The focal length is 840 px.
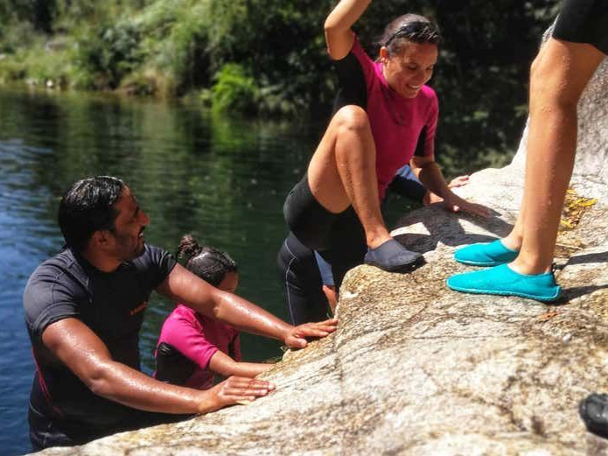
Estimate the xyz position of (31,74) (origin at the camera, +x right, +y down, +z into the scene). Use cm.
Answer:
(-1472, -828, 4573)

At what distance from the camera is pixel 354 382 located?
3.20m

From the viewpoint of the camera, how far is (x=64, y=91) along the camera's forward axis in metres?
40.8

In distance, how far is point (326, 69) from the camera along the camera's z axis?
28.9 m

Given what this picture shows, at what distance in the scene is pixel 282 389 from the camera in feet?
11.4

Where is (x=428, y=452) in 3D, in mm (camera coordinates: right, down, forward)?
(383, 693, 2597)

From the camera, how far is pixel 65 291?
400cm

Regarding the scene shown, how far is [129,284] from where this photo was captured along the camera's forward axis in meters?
4.39

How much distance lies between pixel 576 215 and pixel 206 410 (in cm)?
282

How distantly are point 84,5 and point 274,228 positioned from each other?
1552 inches

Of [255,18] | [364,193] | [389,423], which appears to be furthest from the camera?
[255,18]

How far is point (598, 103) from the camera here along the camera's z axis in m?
6.15

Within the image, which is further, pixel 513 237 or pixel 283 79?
pixel 283 79

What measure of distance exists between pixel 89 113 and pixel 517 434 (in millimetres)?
29020

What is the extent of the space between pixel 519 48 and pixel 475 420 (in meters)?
22.0

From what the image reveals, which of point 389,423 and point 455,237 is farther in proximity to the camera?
point 455,237

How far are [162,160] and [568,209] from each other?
1520cm

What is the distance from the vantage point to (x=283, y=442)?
2991 millimetres

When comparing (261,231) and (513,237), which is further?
(261,231)

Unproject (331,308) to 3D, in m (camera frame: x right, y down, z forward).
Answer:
(0.18, 0.50, 5.28)

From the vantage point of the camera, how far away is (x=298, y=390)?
3.39 meters

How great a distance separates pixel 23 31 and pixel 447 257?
56.6 metres

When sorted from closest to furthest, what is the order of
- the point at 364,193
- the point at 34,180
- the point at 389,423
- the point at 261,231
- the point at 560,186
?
the point at 389,423 < the point at 560,186 < the point at 364,193 < the point at 261,231 < the point at 34,180
